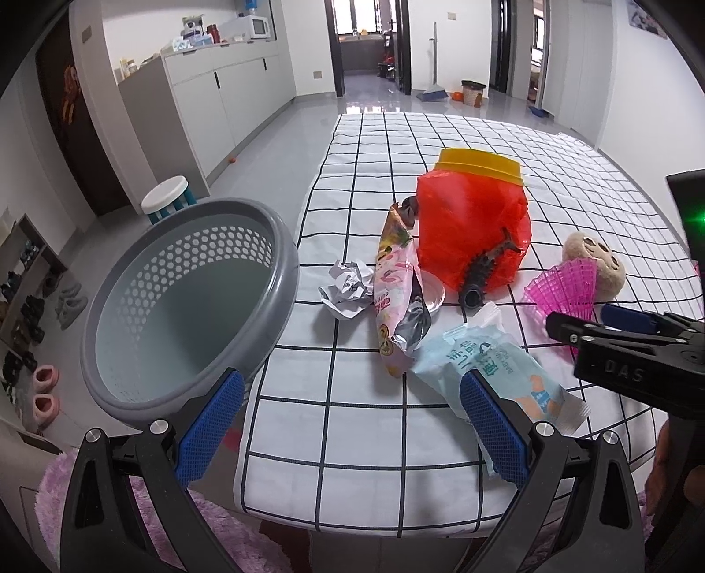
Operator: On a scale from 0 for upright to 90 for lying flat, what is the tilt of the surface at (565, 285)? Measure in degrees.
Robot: about 19°
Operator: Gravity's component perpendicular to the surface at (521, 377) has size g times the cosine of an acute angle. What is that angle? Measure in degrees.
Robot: about 23°
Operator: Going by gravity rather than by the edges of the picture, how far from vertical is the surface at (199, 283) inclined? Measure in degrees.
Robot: about 16°
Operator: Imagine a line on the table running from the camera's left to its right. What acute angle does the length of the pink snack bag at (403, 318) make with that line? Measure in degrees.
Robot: about 88°
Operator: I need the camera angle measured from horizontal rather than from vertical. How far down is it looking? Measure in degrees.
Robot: about 51°
